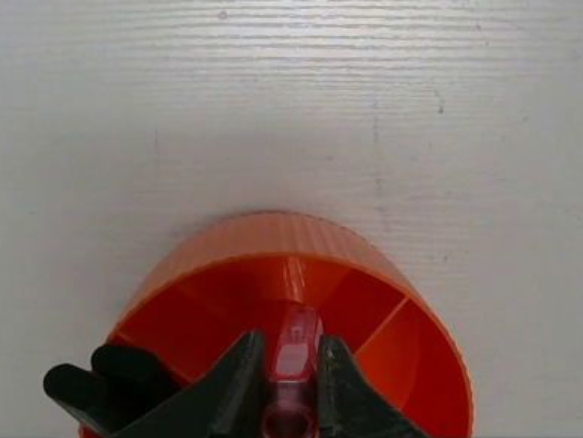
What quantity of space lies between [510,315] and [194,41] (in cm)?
21.3

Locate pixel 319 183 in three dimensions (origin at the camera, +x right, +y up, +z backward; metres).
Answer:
(0.014, 0.017, -0.293)

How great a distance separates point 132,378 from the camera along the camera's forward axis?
192mm

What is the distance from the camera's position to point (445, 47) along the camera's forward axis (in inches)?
11.09

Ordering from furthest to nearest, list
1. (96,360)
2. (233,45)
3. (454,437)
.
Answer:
(233,45) → (454,437) → (96,360)

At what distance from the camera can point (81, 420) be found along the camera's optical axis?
7.56 inches

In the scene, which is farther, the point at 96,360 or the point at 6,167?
the point at 6,167

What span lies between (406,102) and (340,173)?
4.6 cm

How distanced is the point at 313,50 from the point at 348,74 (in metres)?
0.019

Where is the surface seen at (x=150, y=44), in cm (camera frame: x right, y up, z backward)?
(-6.3, 7.8, -27.6)

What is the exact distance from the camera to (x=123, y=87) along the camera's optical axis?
279 mm

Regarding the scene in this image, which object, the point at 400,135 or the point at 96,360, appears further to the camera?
the point at 400,135

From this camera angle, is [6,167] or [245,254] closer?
[245,254]

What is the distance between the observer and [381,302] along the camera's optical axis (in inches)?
8.56

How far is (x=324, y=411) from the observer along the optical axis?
0.090 meters

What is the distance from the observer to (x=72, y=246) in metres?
0.294

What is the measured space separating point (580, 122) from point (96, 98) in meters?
0.234

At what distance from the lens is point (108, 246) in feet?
0.967

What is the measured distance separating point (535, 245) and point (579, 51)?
0.316 feet

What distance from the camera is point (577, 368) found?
1.056 feet

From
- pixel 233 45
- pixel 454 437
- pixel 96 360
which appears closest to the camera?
pixel 96 360

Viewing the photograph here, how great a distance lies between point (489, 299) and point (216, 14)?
7.75 inches

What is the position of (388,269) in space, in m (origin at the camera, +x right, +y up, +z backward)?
(0.038, -0.020, -0.230)
